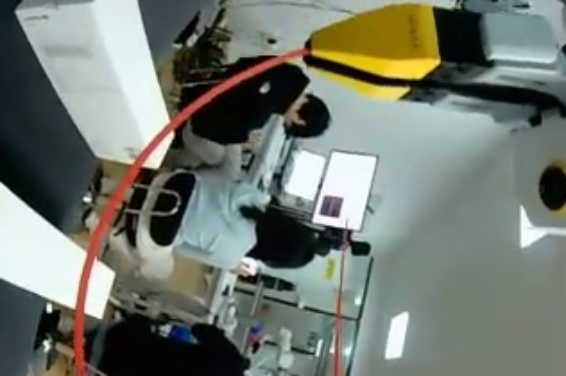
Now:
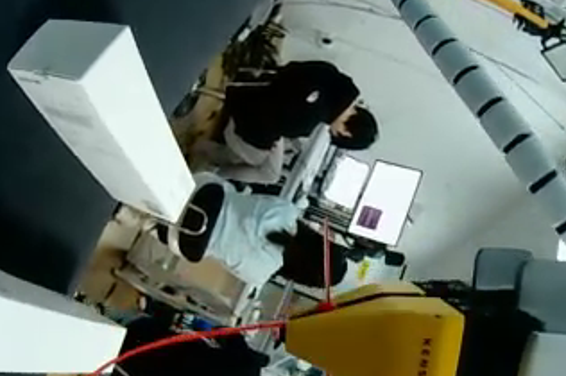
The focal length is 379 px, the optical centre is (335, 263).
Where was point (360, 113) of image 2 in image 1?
[312, 101]
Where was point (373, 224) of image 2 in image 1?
[336, 213]
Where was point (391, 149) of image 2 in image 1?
[345, 136]
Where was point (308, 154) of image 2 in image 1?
[265, 149]
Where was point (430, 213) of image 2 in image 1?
[391, 199]
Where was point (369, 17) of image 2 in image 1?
[311, 12]
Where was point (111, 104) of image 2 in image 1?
[112, 32]
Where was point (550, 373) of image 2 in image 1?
[504, 36]
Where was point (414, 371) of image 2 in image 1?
[409, 39]
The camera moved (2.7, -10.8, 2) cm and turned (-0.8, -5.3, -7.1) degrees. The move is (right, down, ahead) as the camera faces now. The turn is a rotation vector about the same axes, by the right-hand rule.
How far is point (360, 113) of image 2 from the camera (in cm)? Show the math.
Match in image 1: (312, 101)
Lens distortion: too large to triangulate
Depth: about 168.6 cm
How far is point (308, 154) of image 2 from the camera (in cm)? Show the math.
Match in image 1: (265, 149)
Lens distortion: too large to triangulate
Depth: about 212.8 cm
